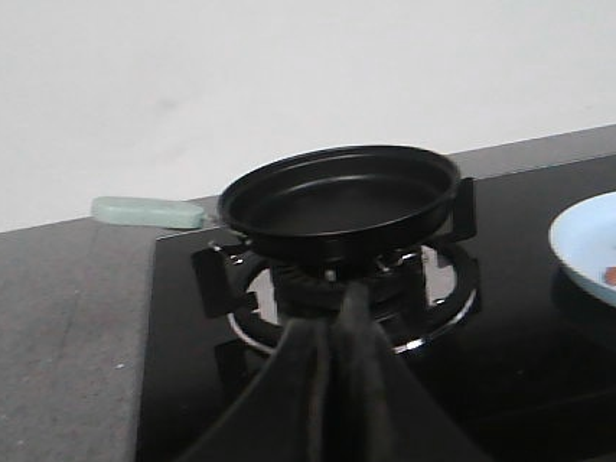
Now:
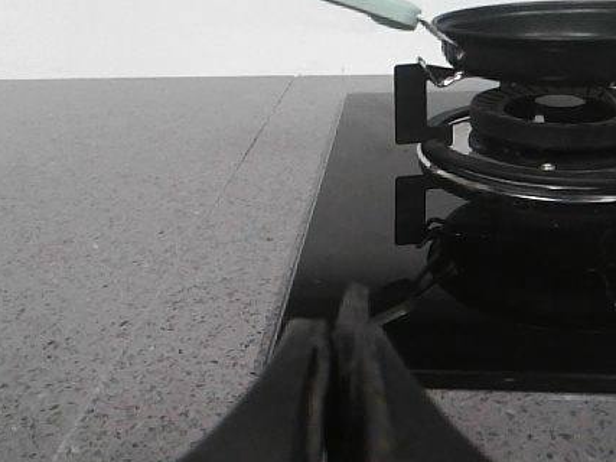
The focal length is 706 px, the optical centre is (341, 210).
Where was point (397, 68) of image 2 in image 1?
[193, 254]
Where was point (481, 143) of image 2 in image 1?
[285, 302]
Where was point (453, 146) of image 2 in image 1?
[260, 310]
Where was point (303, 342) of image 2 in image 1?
on the gripper
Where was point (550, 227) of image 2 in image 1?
hidden
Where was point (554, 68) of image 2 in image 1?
[330, 255]
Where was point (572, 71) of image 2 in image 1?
[345, 255]
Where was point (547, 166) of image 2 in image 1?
hidden
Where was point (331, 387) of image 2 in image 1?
on the gripper
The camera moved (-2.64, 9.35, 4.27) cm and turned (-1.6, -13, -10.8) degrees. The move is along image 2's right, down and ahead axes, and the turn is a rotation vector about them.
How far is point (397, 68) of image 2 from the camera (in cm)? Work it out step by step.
Match in image 1: (193, 254)
Lens distortion: small
Without the rotation = (193, 254) rotated by (1.6, 13, 10.8) degrees = (351, 221)
Disparity in y = 221 − 68 = 153 px
Pixels from centre = 221 − 210 = 11 px
Depth = (focal length × move down − pixels from centre × move ahead) ÷ disparity = (706 × 9.35 − 11 × 4.27) ÷ 153 = (6601.1 − 46.97) ÷ 153 = 6554.13 ÷ 153 = 42.8 cm
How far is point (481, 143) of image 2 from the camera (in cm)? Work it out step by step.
Match in image 1: (285, 302)
Lens distortion: small
Without the rotation = (285, 302) rotated by (1.6, 13, 10.8) degrees = (431, 285)
Disparity in y = 285 − 143 = 142 px
Pixels from centre = 285 − 210 = 75 px
Depth = (focal length × move down − pixels from centre × move ahead) ÷ disparity = (706 × 9.35 − 75 × 4.27) ÷ 142 = (6601.1 − 320.25) ÷ 142 = 6280.85 ÷ 142 = 44.2 cm
